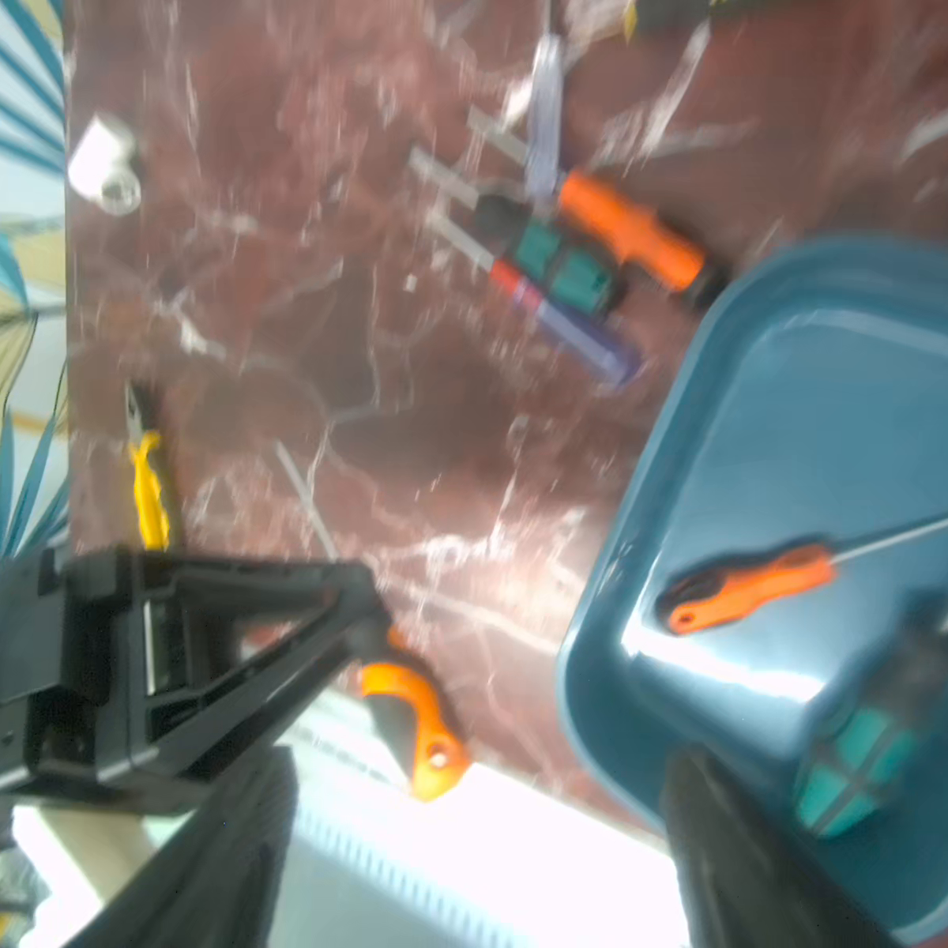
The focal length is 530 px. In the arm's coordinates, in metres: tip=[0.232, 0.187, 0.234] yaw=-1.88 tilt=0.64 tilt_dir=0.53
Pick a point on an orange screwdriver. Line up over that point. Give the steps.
Orange screwdriver: pixel (717, 597)
Going straight down, the gripper lands at: (675, 550)
Gap right in the picture ≈ 0.024 m
Gap up in the picture ≈ -0.015 m
Picture right, in the arm's axes = (cos(yaw), sin(yaw)) = (cos(-1.88), sin(-1.88)) = (-0.304, -0.953)
Picture up, in the arm's axes = (-sin(yaw), cos(yaw)) = (0.953, -0.304)
Move = gap right × picture right + gap up × picture up = 0.024 × (-0.304, -0.953) + (-0.015) × (0.953, -0.304) = (-0.022, -0.018) m
Target = tip + move = (0.232, 0.187) + (-0.022, -0.018) = (0.210, 0.169) m
Length of the move = √((-0.022)² + (-0.018)²) = 0.028 m
Already lined up (within 0.02 m)? 0.028 ≥ 0.02, so no
